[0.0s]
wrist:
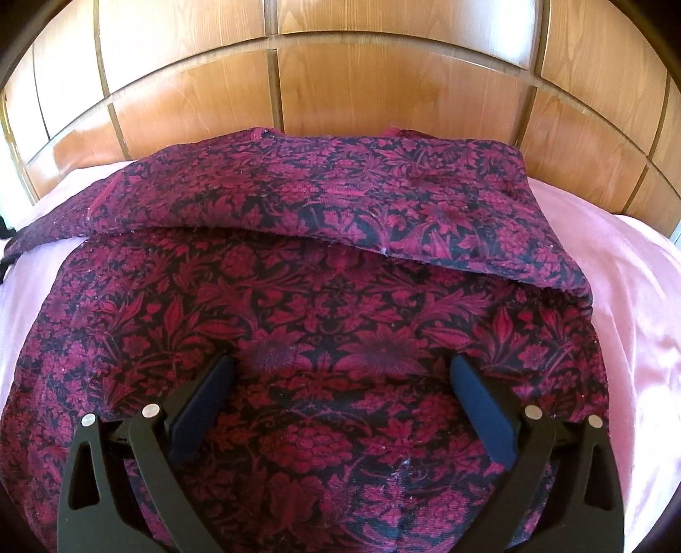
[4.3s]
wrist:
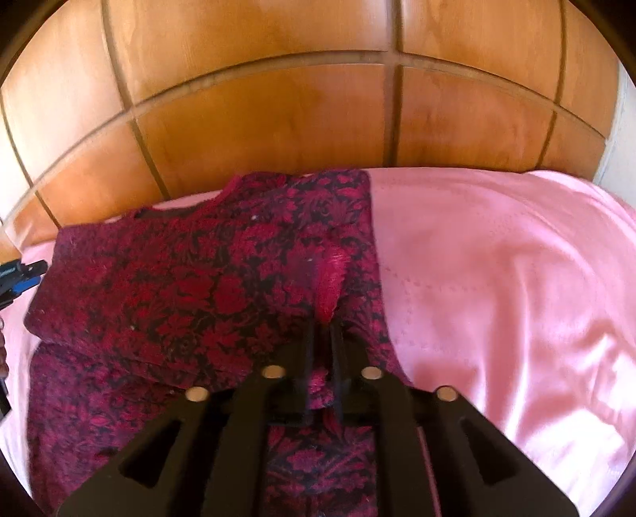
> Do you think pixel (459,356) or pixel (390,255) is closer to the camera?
pixel (459,356)
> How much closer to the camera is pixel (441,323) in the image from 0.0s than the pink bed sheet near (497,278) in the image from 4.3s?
57 mm
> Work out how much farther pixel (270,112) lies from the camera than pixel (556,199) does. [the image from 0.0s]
79 mm
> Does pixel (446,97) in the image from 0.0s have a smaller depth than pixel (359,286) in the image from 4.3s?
nope
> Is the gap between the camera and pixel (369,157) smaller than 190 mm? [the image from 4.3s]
nope
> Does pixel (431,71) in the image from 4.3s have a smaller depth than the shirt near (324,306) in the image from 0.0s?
nope
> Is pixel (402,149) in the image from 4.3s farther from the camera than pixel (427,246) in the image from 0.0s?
yep
